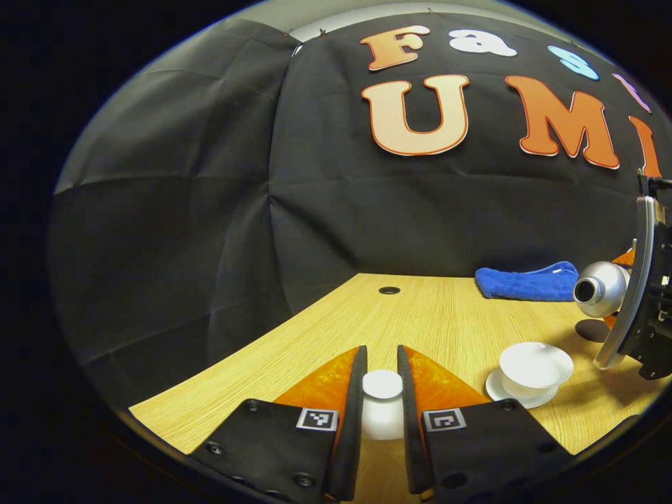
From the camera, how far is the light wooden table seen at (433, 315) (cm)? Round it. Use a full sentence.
The depth of the light wooden table seen at (433, 315) is 38cm.
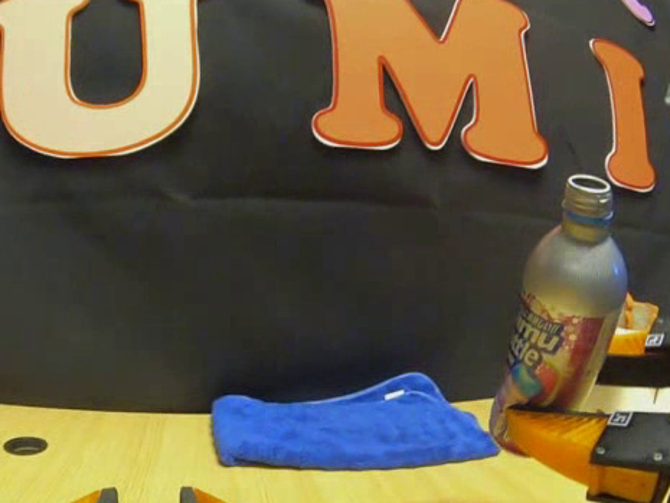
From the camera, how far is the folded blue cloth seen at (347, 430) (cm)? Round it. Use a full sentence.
The depth of the folded blue cloth seen at (347, 430) is 49cm.
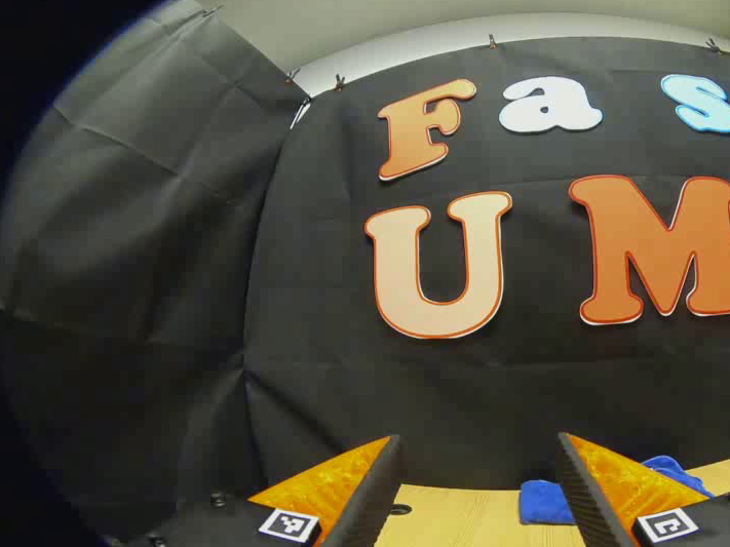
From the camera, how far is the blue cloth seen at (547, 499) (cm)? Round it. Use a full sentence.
The depth of the blue cloth seen at (547, 499) is 37cm.
